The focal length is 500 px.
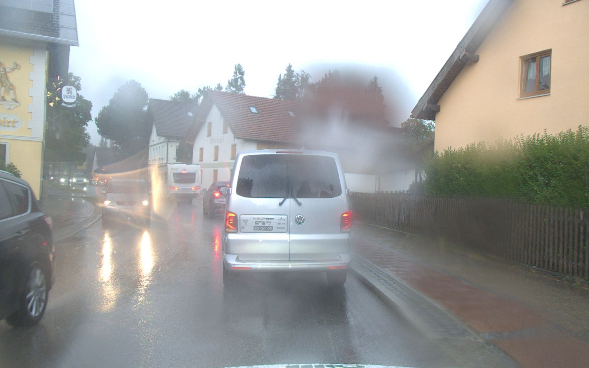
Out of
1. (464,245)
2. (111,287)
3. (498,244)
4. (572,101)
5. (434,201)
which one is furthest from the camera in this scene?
(572,101)

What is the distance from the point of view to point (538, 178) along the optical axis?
28.1ft

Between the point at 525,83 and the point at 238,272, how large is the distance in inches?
464

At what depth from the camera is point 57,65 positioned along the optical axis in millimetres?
30115

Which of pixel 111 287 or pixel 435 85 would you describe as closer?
pixel 111 287

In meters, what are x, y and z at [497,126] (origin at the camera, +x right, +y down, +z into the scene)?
(6.15, -1.62, 15.34)

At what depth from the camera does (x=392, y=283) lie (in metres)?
7.14

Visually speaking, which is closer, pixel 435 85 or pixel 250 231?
pixel 250 231

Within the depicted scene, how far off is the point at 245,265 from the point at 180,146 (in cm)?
5248

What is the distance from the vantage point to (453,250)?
10.8m

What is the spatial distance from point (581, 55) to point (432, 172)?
508 centimetres

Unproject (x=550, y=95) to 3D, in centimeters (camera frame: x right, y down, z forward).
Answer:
(695, -225, 1371)

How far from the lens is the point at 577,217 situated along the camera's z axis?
7.37 meters

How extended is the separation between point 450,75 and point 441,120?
1.57 m

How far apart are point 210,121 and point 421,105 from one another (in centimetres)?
3303

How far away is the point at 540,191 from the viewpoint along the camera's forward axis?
27.5ft

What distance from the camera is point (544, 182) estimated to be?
839 cm

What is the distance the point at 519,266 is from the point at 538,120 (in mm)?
6854

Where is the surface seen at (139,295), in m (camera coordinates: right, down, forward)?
(-2.12, 1.44, 6.56)

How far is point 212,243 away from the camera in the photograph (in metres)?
6.45

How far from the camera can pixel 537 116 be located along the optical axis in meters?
14.0

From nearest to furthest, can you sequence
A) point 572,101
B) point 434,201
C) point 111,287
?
point 111,287, point 434,201, point 572,101

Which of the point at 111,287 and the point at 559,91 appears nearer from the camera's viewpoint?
the point at 111,287
